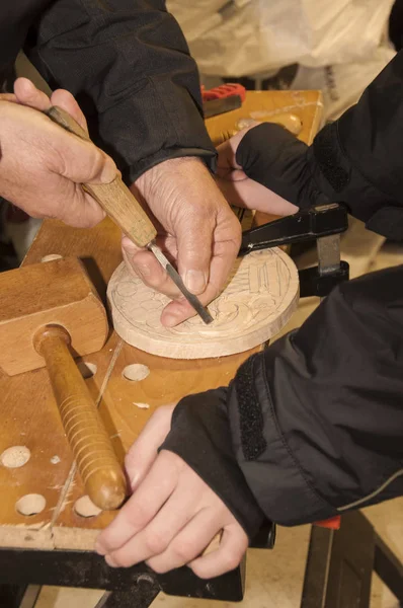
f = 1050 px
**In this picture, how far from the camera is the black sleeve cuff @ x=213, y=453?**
That's 71.8 cm.

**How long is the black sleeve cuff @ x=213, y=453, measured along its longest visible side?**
I'd guess 10.5 cm.

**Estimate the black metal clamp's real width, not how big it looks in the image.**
roughly 9.3 cm

